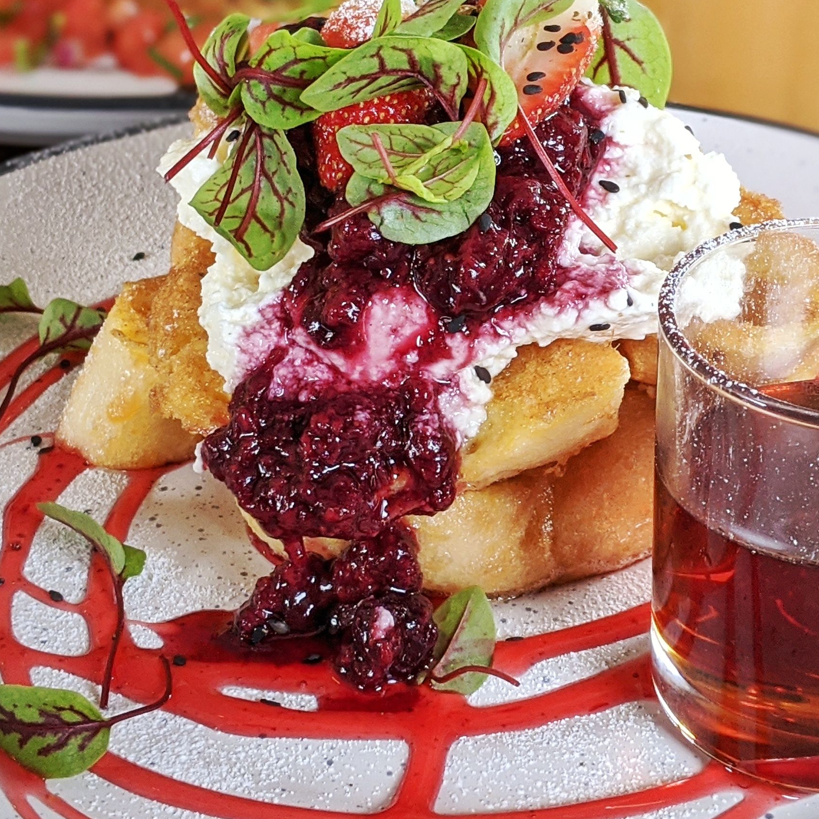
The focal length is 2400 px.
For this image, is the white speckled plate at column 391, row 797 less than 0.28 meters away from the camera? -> no
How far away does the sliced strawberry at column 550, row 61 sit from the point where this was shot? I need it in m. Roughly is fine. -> I'd estimate 0.40 meters.
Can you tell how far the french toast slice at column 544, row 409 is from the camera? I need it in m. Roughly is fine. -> Looks like 0.39 meters.
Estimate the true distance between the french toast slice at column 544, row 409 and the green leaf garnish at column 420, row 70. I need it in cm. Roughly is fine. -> Just about 6 centimeters.
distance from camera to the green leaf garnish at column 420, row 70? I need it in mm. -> Estimated at 376 millimeters.
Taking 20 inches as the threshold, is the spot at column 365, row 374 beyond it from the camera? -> no
